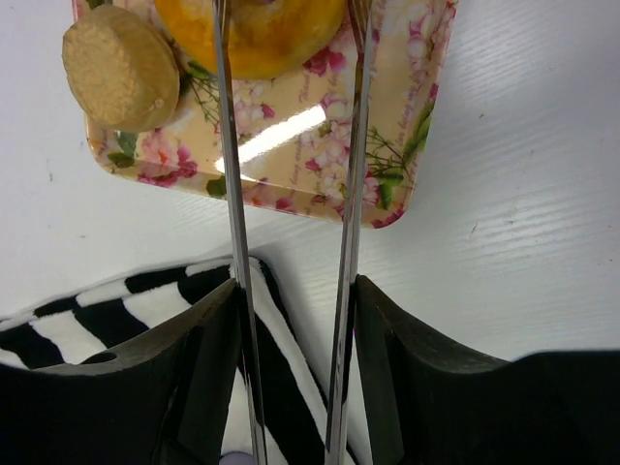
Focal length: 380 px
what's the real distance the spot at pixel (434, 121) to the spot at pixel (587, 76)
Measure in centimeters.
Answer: approx. 7 centimetres
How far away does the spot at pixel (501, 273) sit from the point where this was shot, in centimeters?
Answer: approx. 22 centimetres
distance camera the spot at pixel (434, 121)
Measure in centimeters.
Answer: approx. 20 centimetres
